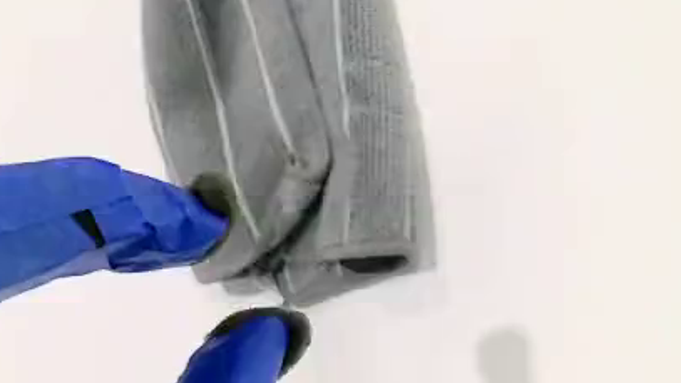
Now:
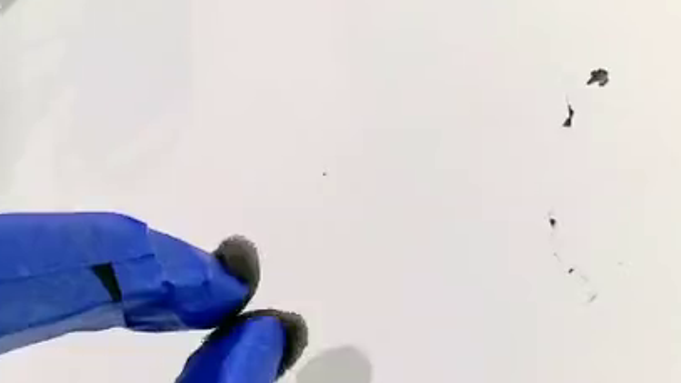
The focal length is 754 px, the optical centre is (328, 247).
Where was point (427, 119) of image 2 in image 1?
out of view
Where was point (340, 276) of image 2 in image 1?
out of view
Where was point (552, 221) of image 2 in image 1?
out of view
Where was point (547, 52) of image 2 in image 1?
out of view
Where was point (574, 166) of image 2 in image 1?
out of view
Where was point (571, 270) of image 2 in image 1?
out of view
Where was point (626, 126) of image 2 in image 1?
out of view
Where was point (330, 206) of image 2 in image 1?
out of view
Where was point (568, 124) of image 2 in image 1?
out of view
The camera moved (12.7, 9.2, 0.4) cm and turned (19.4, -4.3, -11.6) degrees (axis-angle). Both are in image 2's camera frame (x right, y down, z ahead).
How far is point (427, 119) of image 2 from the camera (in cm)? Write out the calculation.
Match in image 1: out of view, so can't triangulate
Estimated depth ≈ 17.3 cm
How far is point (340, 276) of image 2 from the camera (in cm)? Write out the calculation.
Match in image 1: out of view, so can't triangulate
Estimated depth ≈ 17.4 cm
